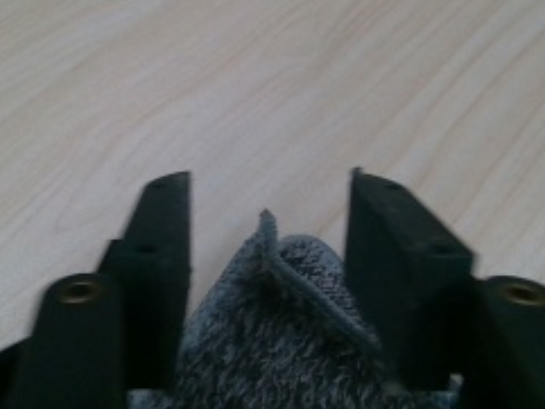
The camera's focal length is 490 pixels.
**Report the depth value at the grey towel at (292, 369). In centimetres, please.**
13.5

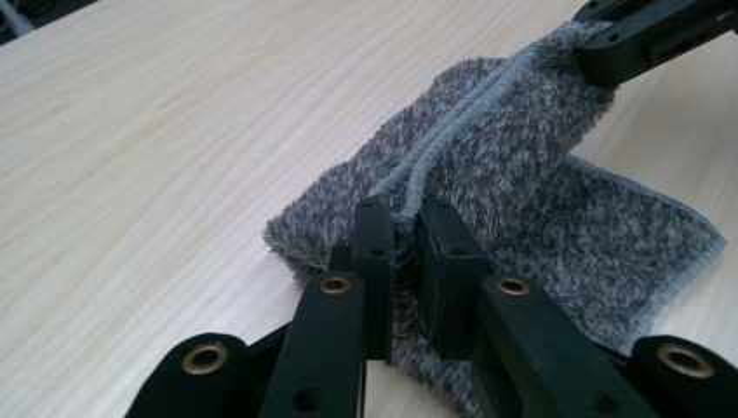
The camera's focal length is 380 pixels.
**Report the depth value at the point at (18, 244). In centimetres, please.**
19.6

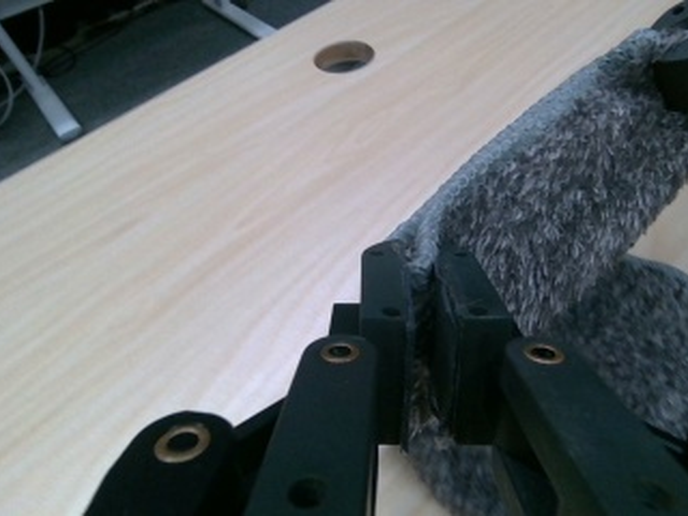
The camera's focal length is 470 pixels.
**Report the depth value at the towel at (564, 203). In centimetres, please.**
10.6

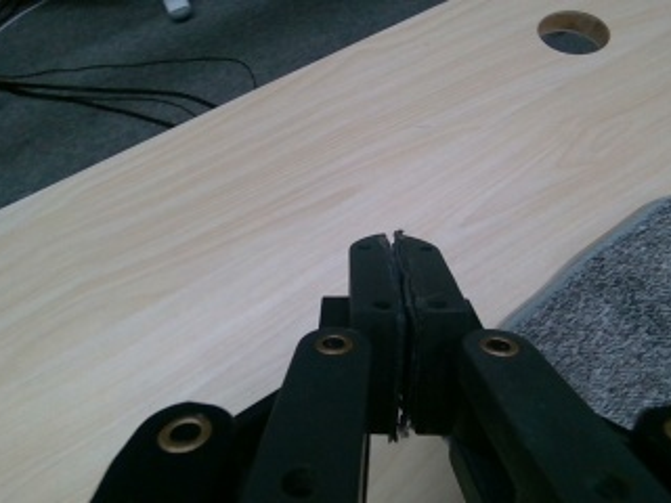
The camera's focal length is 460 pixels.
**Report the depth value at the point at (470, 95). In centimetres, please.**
30.3

